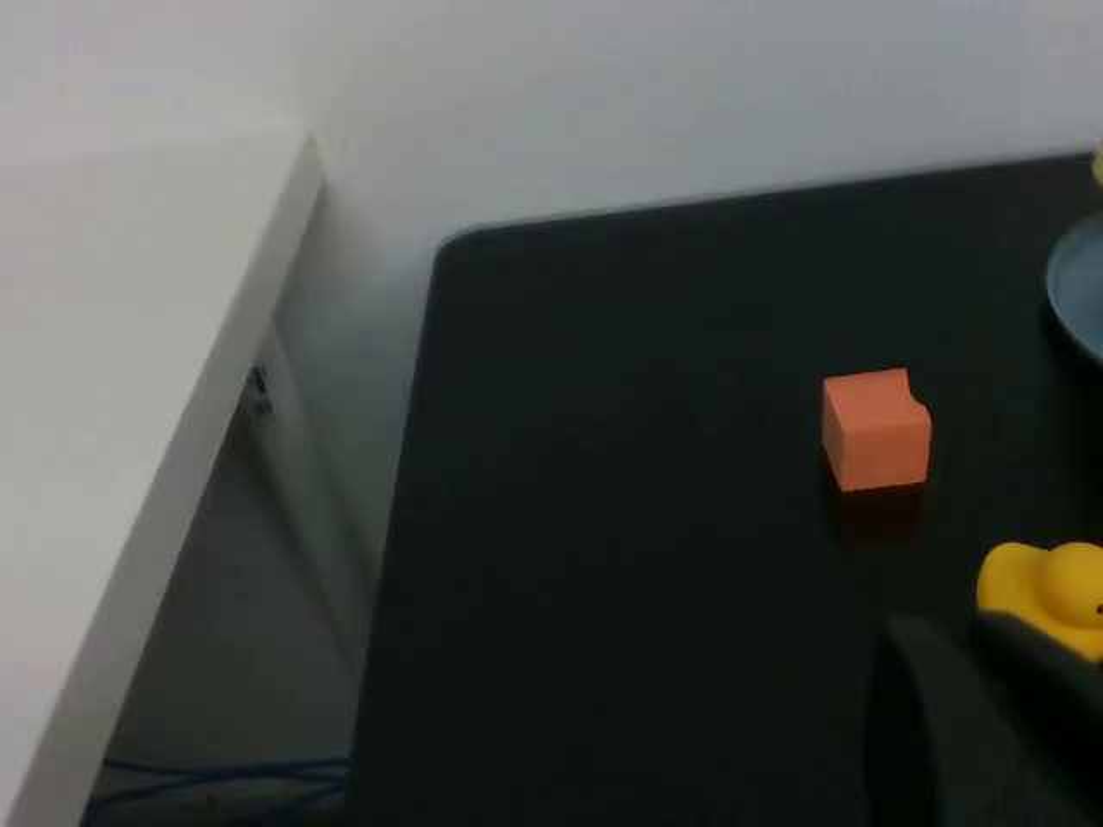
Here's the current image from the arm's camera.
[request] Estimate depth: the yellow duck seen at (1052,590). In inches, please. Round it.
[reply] 14 inches
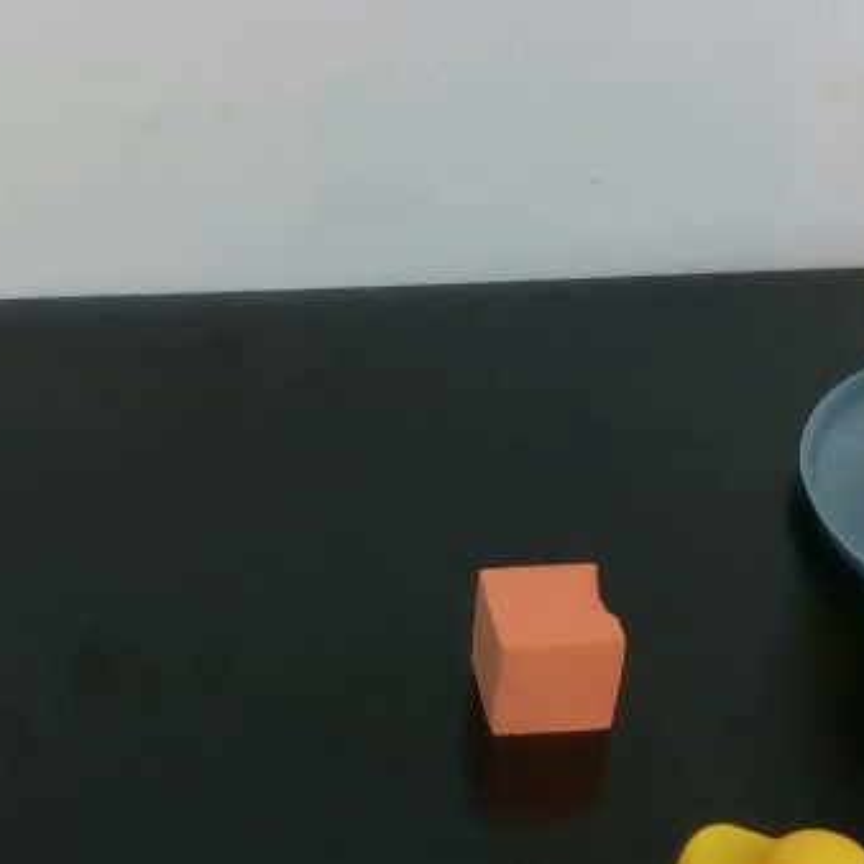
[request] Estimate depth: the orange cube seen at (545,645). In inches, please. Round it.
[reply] 17 inches
